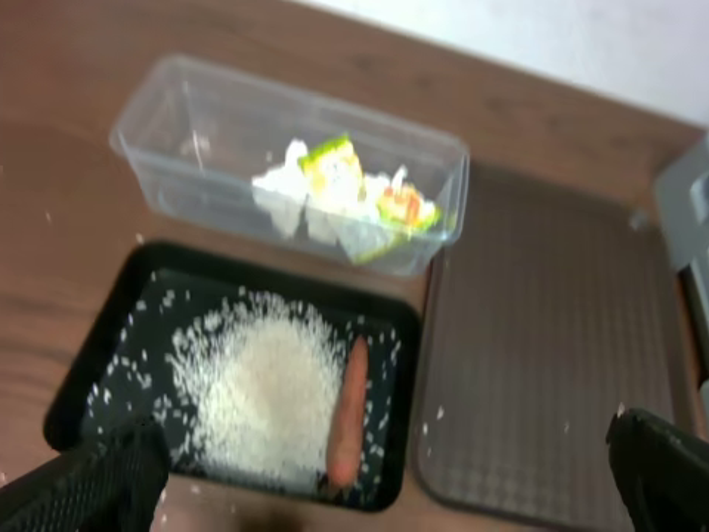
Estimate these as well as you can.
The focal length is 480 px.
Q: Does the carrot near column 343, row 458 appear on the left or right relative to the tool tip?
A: Left
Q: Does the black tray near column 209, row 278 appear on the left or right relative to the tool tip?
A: Left
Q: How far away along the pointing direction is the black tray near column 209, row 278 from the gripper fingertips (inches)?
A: 13.5 in
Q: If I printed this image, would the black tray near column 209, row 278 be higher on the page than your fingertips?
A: Yes
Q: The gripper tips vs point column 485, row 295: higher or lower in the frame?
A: Lower
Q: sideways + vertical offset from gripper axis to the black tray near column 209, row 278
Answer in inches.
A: 6.7 in to the left, then 5.6 in down
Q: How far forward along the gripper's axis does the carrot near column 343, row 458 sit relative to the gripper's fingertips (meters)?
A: 0.210 m
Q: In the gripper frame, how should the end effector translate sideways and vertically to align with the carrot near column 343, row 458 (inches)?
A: 1.3 in to the left, then 9.4 in down
